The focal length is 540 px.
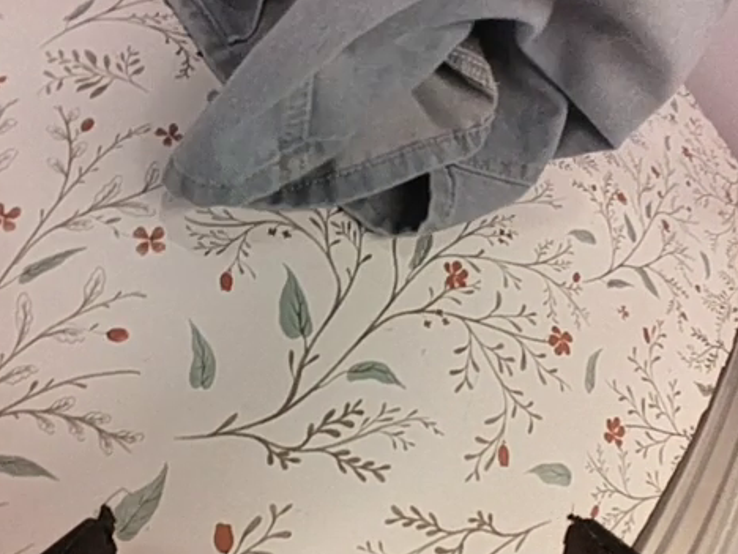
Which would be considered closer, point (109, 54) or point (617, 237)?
point (109, 54)

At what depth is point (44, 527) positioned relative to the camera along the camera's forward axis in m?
0.146

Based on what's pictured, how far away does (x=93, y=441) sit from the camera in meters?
0.166

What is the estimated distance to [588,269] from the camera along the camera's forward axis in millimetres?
318

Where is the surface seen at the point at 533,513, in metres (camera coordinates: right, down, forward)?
(0.080, 0.112, 0.233)

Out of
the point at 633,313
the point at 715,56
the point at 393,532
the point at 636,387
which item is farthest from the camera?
the point at 715,56

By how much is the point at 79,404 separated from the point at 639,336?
316 millimetres

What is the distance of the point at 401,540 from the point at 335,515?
0.031 metres

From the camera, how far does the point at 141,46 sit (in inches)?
9.42

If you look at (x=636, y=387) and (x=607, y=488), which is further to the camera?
(x=636, y=387)

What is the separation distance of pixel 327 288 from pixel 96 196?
106 millimetres

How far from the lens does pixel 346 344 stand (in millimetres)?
225

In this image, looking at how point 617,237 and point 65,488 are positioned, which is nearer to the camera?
point 65,488

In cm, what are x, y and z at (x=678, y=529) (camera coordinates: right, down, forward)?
(19.5, 15.5, 27.2)

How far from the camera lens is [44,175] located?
0.193 metres

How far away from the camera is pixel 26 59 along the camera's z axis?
8.19 inches

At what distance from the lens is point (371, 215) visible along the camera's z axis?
25.5 cm

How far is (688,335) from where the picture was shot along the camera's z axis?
34.8 centimetres

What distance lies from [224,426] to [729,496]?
1.151ft

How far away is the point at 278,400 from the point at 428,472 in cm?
7.2

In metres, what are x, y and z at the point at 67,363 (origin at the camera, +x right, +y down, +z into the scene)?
(-0.109, 0.031, 0.172)

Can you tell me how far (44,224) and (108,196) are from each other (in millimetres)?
29

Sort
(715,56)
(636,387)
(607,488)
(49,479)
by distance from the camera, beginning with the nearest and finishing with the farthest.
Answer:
(49,479) → (607,488) → (636,387) → (715,56)
